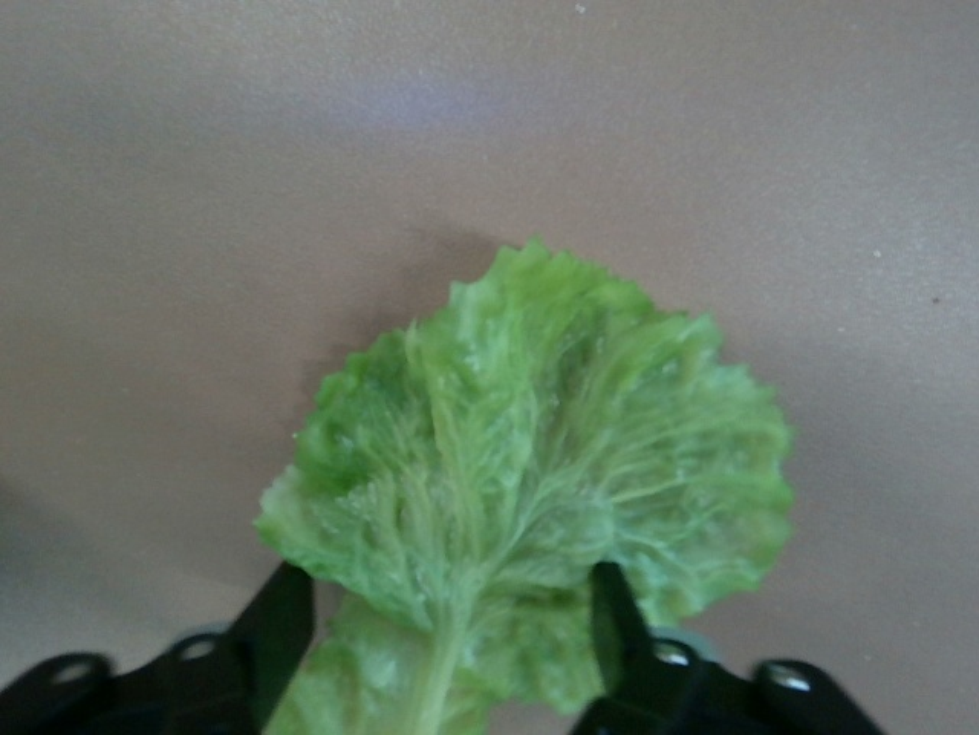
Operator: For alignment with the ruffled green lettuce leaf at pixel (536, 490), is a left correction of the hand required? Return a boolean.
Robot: False
